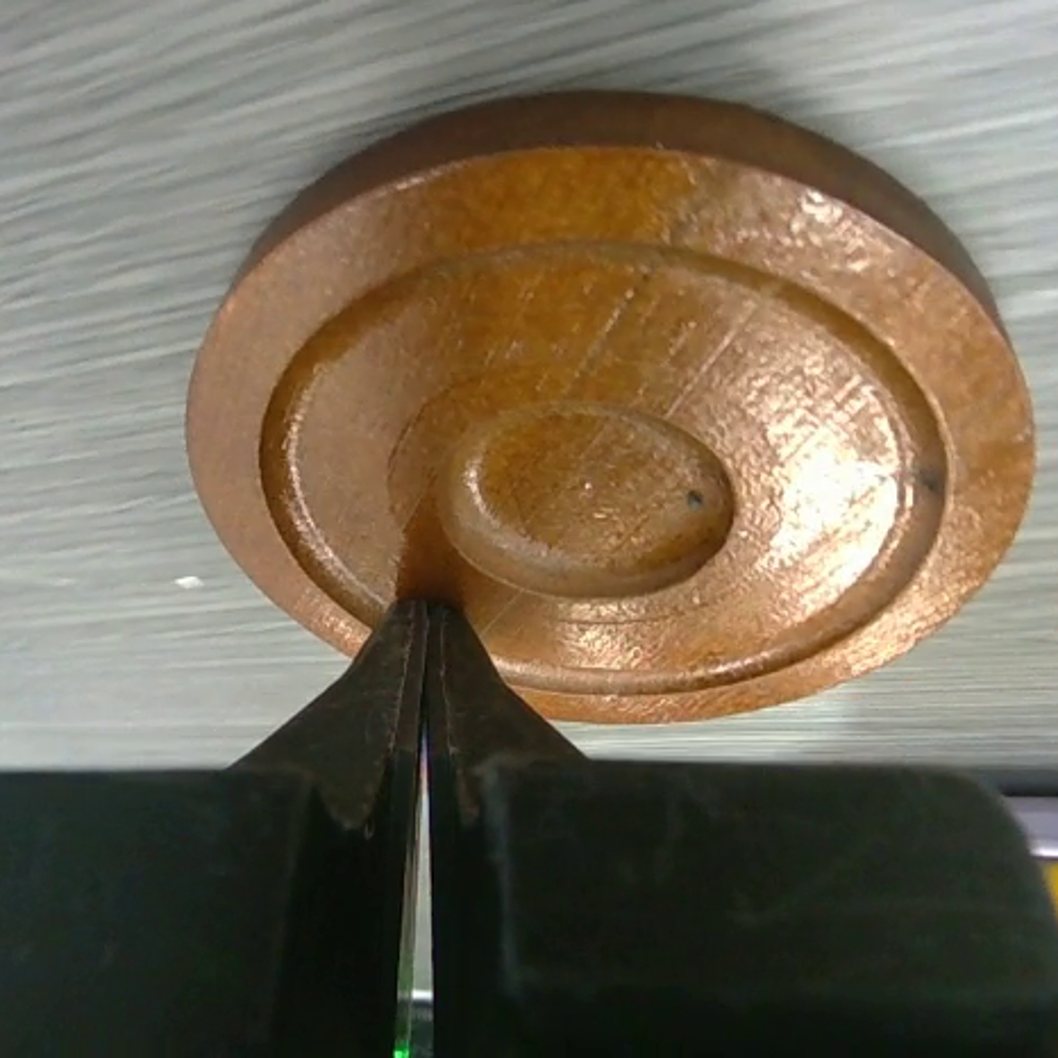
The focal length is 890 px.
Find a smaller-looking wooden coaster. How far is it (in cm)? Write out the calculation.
Location: (627, 375)
Opposite edges: (189, 407), (1029, 407)
Size in the image = 1029 - 189 = 840 px
True size: about 10.1 cm
Distance from the camera = focal length * true size / size in the image = 890 * 10.1 / 840 = 10.7 cm
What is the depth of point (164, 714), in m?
0.22
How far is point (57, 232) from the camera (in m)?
0.11
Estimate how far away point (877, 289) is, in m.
0.09
